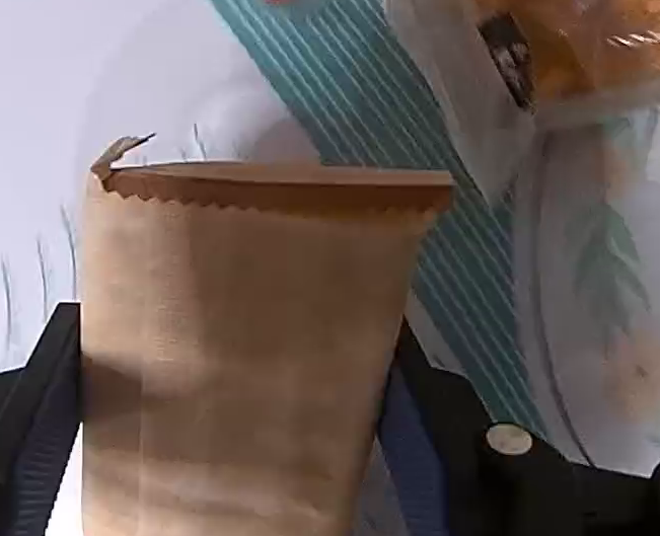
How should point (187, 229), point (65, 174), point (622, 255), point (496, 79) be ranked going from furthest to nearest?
1. point (622, 255)
2. point (65, 174)
3. point (496, 79)
4. point (187, 229)

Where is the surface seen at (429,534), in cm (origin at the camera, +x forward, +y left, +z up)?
(8.2, -1.5, -3.7)

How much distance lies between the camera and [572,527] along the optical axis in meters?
0.070

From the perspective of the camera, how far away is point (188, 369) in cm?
9.8

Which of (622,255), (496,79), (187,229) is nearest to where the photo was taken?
(187,229)

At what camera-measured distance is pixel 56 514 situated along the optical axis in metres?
0.155

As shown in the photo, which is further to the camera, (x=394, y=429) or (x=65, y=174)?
(x=65, y=174)

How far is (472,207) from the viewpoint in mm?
181

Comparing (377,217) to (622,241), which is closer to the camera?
(377,217)

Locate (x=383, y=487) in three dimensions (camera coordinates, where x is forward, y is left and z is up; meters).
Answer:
(0.169, -0.017, -0.062)

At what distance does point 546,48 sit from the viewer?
146mm

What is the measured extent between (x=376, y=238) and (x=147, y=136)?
0.332 feet

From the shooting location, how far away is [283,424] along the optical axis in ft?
0.331

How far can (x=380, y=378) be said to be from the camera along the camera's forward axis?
0.102 metres

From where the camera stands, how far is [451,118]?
15.2cm

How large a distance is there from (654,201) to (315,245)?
0.149 metres

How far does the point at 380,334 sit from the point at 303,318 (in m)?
0.013

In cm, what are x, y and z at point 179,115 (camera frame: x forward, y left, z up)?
(17.3, 4.3, 4.4)

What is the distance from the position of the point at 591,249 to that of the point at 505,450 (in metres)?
0.120

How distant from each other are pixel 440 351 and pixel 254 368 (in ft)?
0.292

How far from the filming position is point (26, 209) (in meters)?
0.164

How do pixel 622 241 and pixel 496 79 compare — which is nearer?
pixel 496 79

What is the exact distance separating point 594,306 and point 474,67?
0.282 ft
